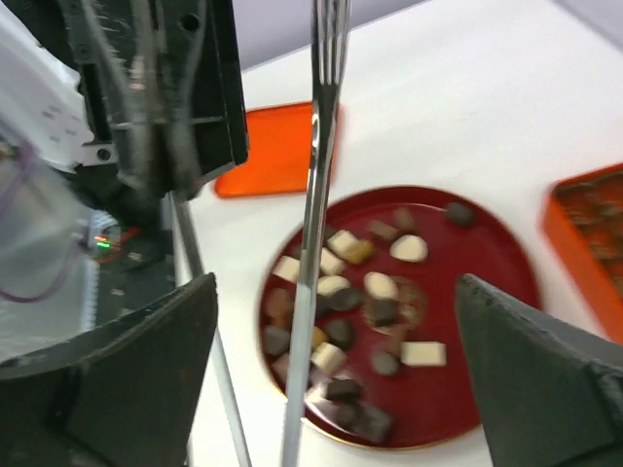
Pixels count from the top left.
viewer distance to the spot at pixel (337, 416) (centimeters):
39.5
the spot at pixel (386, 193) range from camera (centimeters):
52.5
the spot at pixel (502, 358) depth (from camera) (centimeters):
10.2
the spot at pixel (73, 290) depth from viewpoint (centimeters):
60.8
